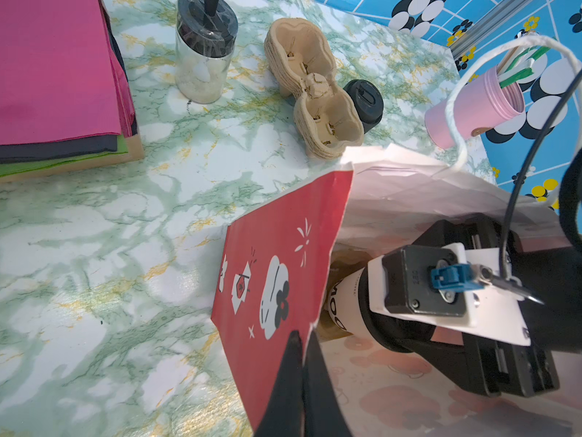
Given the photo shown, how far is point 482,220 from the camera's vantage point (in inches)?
6.65

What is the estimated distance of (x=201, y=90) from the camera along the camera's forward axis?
0.323 meters

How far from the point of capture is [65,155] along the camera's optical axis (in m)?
0.218

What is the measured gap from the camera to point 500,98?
0.442m

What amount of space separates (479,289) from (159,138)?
0.356 m

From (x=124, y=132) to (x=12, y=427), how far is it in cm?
25.6

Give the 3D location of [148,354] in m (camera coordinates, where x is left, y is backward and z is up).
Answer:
(0.150, -0.274, -0.133)

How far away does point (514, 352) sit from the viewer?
138mm

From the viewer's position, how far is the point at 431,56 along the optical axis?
0.654 metres

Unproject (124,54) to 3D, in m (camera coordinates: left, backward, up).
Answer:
(0.218, -0.317, 0.202)

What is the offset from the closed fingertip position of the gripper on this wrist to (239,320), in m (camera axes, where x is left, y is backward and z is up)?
(0.039, -0.080, -0.021)

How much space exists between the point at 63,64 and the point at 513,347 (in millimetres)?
425

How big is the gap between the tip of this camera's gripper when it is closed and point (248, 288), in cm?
7.5

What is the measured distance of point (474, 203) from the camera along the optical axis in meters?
0.162

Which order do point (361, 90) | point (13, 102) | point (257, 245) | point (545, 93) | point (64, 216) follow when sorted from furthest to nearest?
1. point (545, 93)
2. point (361, 90)
3. point (64, 216)
4. point (13, 102)
5. point (257, 245)

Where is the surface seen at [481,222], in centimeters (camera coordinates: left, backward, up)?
(-13.6, -16.9, -0.3)

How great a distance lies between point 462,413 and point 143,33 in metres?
0.513

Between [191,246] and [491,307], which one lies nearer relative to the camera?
[491,307]

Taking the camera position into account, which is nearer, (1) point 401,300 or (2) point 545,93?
(1) point 401,300

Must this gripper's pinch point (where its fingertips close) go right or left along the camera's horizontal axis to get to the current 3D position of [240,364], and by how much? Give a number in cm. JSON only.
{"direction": "left", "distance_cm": 3.3}

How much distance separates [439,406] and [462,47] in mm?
939

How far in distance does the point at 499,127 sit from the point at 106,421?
1.004 m

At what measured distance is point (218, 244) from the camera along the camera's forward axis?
1.063 feet

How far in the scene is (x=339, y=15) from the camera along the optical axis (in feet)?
1.702

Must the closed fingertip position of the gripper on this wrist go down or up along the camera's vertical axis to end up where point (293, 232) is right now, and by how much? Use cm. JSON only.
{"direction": "up", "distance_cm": 3.9}

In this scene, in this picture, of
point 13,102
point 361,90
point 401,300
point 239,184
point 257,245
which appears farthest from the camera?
point 361,90

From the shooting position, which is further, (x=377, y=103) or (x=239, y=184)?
(x=377, y=103)
